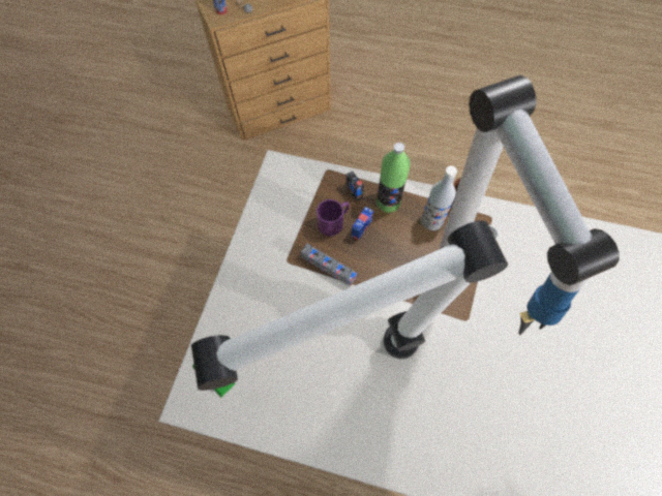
Pick the nearer of the bottle seen at [392, 179] and the spot at pixel [441, 151].
(A) the bottle seen at [392, 179]
(B) the spot at pixel [441, 151]
A

Say whether the spot at pixel [168, 323] sits closer to the lens than the mug seen at [330, 214] does.
(A) No
(B) Yes
A

Could you estimate how far the spot at pixel [464, 142] is from the camera?
(A) 277 centimetres
(B) 580 centimetres
A

How big is the depth gap between the box seen at [329, 265] and the spot at pixel [348, 470]?
(A) 44 centimetres
(B) 22 centimetres
B

Checking: how far is the spot at pixel [349, 190] from the bottle seen at [392, 179]?
(A) 25 centimetres
(B) 53 centimetres
A

How much more depth does the spot at pixel [349, 190] have than the spot at pixel [530, 363]?
(A) 4 centimetres
(B) 14 centimetres
(C) 26 centimetres
(D) 8 centimetres
C

How far is the spot at pixel [510, 259] from where the picture was taken?
(A) 217 centimetres
(B) 153 centimetres
B

